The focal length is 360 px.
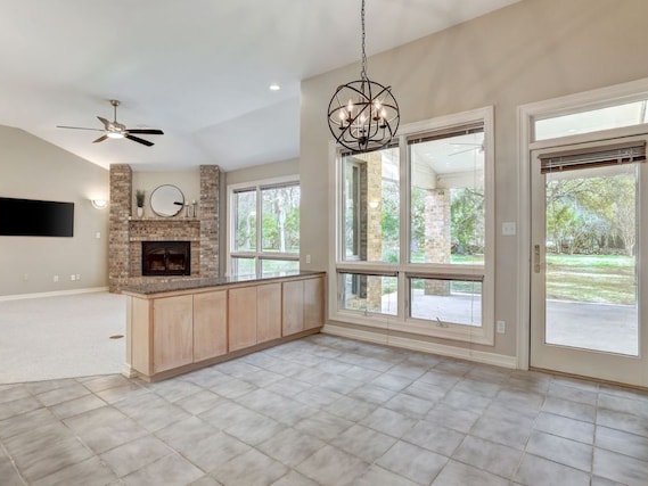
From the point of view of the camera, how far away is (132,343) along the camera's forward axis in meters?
3.30

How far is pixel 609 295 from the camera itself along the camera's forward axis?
10.5 feet

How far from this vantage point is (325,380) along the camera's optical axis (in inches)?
127

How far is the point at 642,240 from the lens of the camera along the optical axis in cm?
306

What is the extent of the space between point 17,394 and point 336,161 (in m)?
4.05

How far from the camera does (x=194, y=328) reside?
11.2 feet

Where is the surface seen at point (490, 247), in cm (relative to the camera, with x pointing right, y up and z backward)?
(169, -5, -368)

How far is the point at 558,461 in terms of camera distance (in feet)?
6.73

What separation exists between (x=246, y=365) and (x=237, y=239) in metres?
5.57

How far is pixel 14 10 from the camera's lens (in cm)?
347

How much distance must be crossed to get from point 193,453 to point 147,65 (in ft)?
14.8

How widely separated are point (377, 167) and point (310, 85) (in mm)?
1552

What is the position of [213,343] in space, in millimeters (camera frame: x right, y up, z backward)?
(-1109, -1006, -3586)

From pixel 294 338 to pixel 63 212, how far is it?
6781 millimetres

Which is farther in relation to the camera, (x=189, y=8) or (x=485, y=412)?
(x=189, y=8)

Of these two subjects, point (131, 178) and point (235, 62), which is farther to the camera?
point (131, 178)

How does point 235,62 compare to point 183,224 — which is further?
point 183,224

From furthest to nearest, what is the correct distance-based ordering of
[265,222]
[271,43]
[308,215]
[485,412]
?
[265,222], [308,215], [271,43], [485,412]

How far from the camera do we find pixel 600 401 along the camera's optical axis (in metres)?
2.82

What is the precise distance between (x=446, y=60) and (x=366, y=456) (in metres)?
3.86

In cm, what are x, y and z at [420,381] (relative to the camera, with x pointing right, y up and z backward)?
(86, -124, -321)

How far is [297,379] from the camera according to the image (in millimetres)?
3249

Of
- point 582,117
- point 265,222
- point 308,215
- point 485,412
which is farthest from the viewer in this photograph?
point 265,222
